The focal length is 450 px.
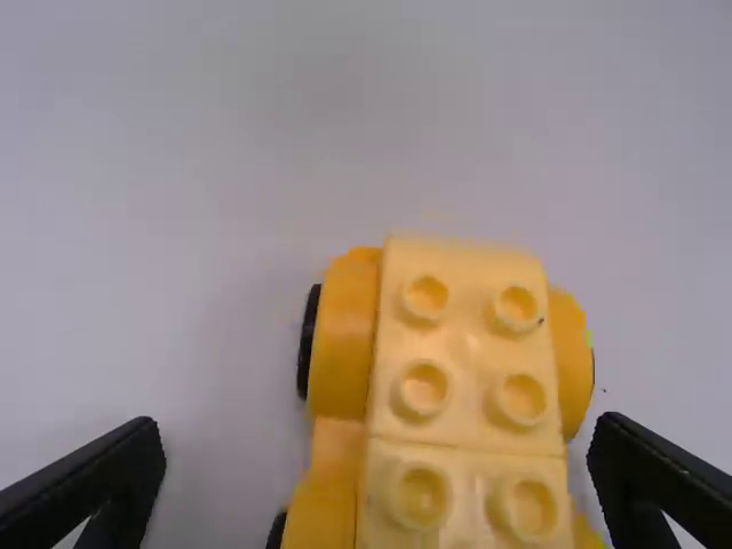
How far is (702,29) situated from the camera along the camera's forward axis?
20.8 centimetres

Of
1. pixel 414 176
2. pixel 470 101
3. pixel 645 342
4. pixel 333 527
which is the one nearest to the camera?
pixel 333 527

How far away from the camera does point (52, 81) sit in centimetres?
15.2

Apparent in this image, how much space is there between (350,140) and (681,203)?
0.116 m

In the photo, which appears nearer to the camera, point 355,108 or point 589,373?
point 589,373

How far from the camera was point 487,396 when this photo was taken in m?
0.075

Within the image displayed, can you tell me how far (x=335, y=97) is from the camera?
0.530 ft

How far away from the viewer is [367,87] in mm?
166

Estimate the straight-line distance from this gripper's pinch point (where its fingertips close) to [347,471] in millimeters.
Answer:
13

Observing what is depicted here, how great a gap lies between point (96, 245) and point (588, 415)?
14.0 cm

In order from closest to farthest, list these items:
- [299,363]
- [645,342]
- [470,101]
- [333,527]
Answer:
[333,527]
[299,363]
[645,342]
[470,101]

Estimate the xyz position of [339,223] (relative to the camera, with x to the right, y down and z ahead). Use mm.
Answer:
(-11, -17, 135)

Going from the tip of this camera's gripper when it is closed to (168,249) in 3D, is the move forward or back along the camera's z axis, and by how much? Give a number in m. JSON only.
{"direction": "forward", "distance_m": 0.030}

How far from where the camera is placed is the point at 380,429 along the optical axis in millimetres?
72

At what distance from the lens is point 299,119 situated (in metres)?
0.155

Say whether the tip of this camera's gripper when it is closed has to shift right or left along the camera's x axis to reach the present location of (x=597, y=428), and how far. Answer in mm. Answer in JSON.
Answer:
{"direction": "right", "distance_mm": 46}

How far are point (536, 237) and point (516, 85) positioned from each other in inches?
2.87

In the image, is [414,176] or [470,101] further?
[470,101]

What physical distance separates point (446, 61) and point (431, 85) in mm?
17

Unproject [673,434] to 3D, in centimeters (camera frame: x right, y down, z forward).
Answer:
(7.6, 4.0, 11.3)

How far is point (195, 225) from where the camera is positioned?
0.130 meters

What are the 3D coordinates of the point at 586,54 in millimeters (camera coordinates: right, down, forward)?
(90, -96, 190)

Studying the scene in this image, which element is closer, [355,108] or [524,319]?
[524,319]

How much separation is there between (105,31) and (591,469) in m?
0.213

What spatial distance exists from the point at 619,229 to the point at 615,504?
9.0 cm

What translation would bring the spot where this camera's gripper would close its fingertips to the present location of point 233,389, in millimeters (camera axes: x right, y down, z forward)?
(-35, -8, 13)

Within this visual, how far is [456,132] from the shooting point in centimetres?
15.9
